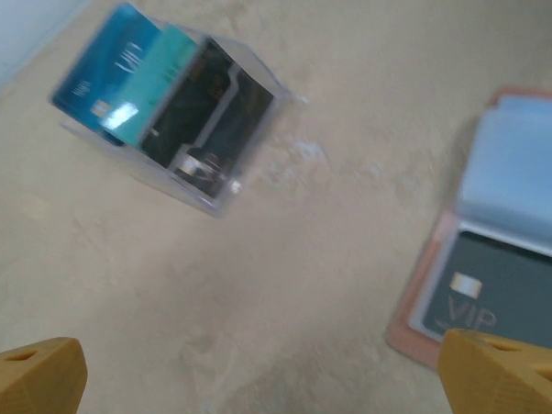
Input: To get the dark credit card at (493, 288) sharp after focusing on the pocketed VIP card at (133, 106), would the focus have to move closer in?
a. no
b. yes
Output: b.
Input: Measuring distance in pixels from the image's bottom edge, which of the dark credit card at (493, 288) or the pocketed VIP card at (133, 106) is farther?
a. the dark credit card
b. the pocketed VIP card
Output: b.
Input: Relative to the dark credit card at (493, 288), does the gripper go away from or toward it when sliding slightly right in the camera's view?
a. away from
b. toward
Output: b.
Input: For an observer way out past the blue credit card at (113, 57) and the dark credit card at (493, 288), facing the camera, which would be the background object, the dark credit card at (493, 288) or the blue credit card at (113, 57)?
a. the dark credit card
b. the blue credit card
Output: a.
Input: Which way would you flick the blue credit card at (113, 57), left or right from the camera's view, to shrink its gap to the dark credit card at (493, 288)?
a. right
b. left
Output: a.
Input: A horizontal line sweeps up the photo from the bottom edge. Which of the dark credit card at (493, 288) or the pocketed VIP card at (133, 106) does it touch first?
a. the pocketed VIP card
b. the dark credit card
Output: b.
